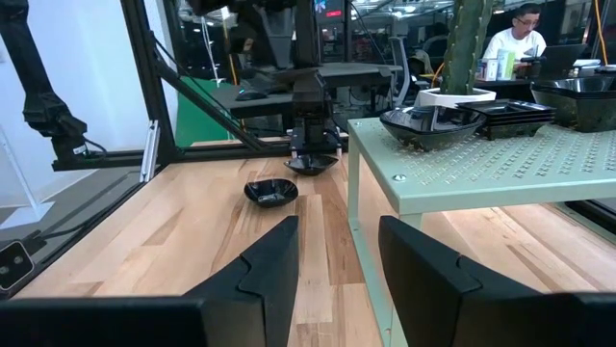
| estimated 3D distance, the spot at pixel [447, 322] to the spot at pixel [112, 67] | 341.9 centimetres |
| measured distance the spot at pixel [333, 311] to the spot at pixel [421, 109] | 20.9 centimetres |
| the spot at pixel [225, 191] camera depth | 58.6 centimetres |
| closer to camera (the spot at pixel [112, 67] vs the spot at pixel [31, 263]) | the spot at pixel [31, 263] |
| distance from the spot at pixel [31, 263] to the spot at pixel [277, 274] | 45.5 centimetres |
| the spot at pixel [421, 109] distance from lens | 28.9 centimetres |
